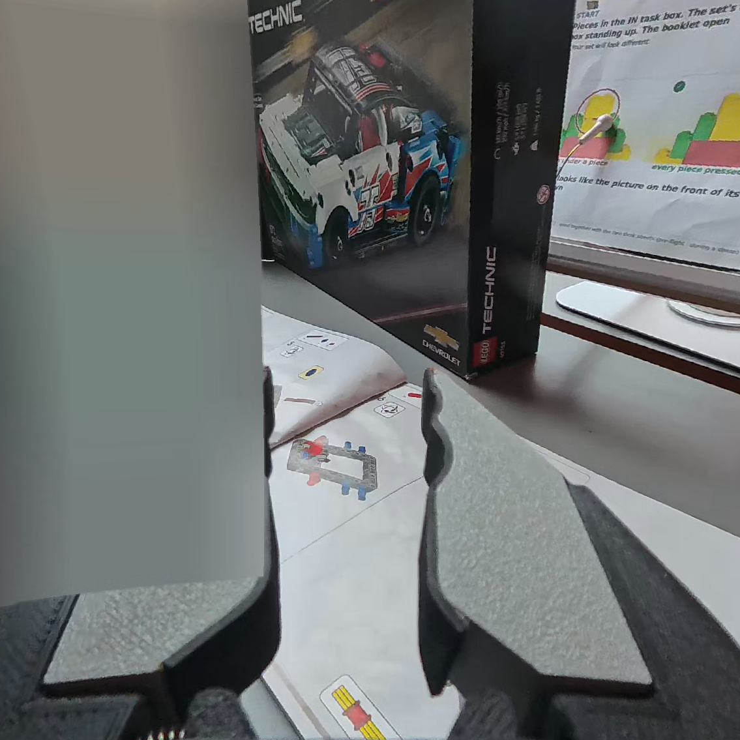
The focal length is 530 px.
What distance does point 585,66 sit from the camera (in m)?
0.407

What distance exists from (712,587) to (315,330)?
33.5 cm

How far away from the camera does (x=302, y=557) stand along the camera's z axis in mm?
241

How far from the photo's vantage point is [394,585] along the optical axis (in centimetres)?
22.4

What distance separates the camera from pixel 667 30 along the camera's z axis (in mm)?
370

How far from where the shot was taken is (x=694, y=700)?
59mm

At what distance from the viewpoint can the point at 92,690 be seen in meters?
0.056

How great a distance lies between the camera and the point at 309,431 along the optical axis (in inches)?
13.10

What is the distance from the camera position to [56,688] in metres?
0.056

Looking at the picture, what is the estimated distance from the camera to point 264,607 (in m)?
0.070

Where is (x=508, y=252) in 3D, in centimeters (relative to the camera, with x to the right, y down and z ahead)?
(8.7, -7.1, 35.3)

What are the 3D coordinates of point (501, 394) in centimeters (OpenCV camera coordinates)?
(8.7, 2.1, 36.2)

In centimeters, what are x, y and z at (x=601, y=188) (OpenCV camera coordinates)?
(15.6, -11.9, 38.4)
